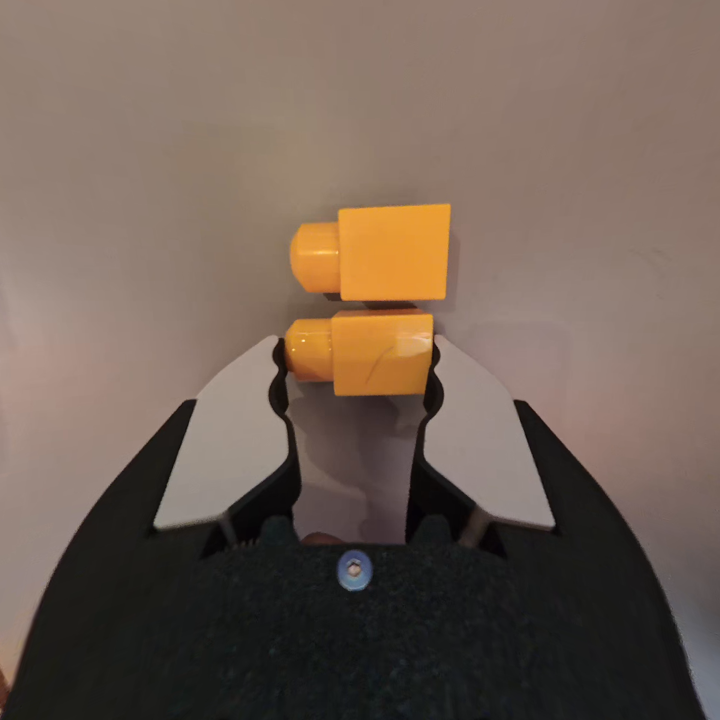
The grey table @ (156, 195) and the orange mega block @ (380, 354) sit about 12.8 centimeters from each other.
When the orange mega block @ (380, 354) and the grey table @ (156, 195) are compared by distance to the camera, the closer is the orange mega block.
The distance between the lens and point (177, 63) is 12.4 centimeters.
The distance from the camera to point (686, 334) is 13.2 centimeters.
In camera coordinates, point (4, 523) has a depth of 21.1 centimeters.
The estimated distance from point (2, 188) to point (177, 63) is 10.7 centimeters.
